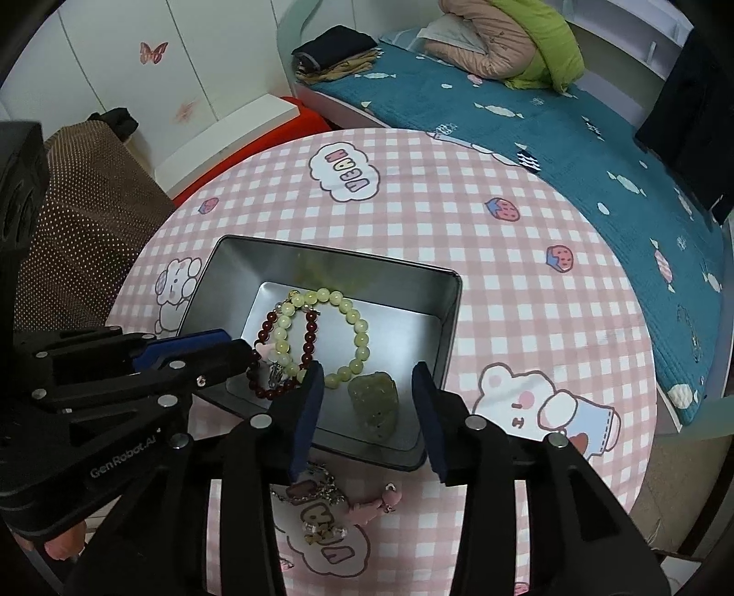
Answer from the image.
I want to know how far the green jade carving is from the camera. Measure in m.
About 0.171m.

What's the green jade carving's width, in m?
About 0.029m.

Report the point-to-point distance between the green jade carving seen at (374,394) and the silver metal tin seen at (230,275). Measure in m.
About 0.123m.

